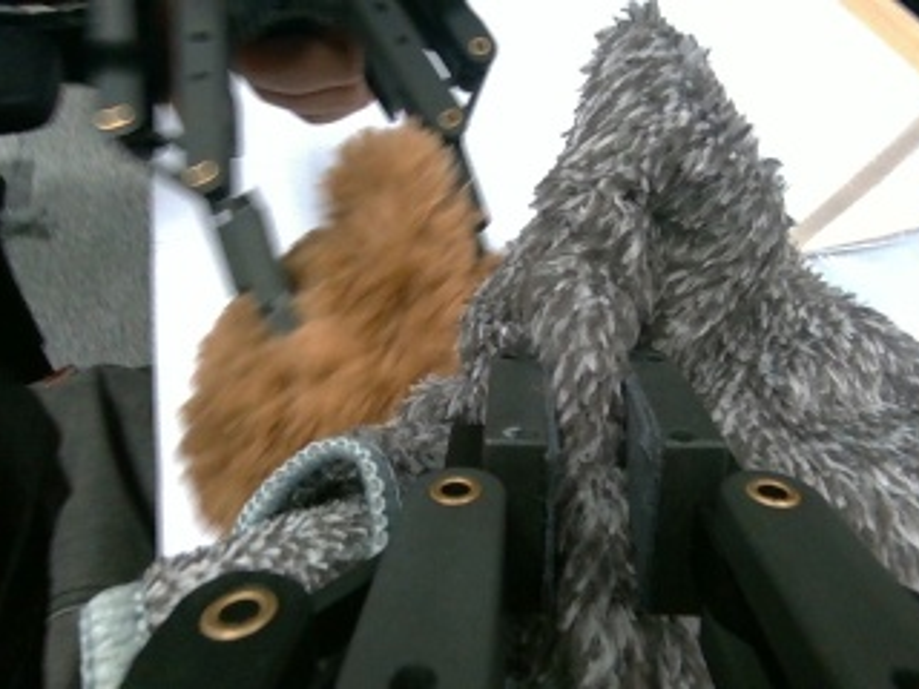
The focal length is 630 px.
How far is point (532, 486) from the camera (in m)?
0.08
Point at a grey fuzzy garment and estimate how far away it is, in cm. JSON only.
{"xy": [595, 279], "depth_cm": 10.0}
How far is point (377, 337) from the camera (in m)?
0.16
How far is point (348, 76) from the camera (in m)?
0.21
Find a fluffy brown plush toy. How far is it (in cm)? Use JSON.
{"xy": [389, 268], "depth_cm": 16.4}
